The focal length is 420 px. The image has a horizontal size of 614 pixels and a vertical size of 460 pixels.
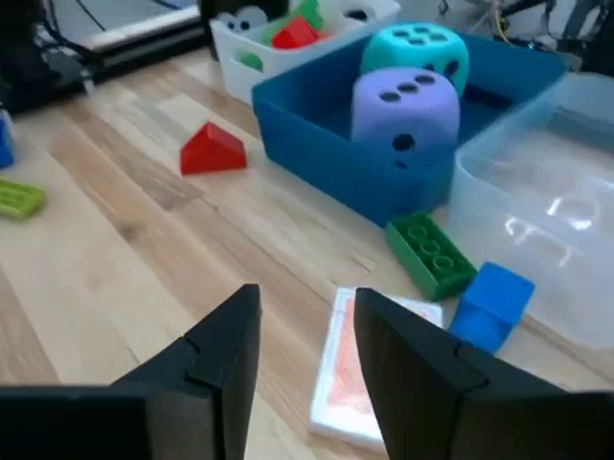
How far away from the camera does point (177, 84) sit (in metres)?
0.53

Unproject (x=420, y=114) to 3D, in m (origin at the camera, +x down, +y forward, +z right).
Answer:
(-0.087, 0.323, 0.084)

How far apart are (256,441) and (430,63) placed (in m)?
0.35

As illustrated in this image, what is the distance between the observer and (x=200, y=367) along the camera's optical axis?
0.205 ft

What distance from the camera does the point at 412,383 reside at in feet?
0.24

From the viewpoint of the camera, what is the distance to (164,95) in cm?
51.2

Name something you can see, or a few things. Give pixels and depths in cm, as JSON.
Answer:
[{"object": "pink card", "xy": [343, 373], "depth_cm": 23.7}]

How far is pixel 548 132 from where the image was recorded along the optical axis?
1.409 ft

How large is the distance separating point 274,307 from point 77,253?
168 mm

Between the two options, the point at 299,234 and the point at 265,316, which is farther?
the point at 299,234

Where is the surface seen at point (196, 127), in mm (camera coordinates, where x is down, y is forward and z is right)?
(-115, 457, -125)

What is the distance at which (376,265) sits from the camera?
1.048 feet

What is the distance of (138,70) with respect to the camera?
56.5 centimetres

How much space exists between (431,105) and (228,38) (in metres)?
0.24

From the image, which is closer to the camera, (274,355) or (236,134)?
(274,355)

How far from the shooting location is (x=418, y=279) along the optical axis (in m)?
0.30

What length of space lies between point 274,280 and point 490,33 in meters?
3.21

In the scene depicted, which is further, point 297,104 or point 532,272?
point 297,104
